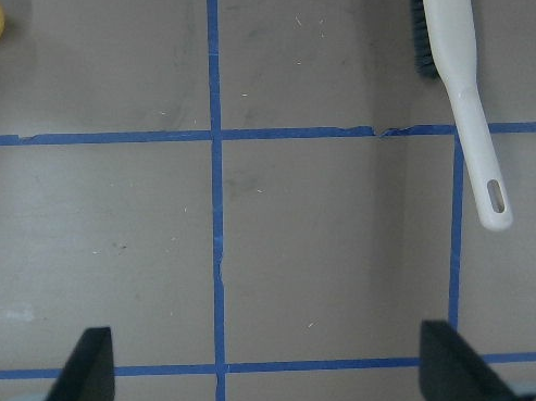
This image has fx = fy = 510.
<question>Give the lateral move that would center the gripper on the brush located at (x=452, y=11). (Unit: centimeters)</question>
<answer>For the brush located at (x=452, y=11): 17.8 cm to the right.</answer>
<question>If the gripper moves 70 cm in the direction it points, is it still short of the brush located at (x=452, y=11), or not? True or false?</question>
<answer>false</answer>
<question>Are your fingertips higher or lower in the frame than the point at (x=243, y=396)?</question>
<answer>The fingertips are higher in the frame.</answer>
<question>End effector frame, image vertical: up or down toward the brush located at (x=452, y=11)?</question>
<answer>Needs to go up.</answer>
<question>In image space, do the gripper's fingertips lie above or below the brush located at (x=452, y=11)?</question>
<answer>The gripper's fingertips appear below the brush located at (x=452, y=11) in the image.</answer>
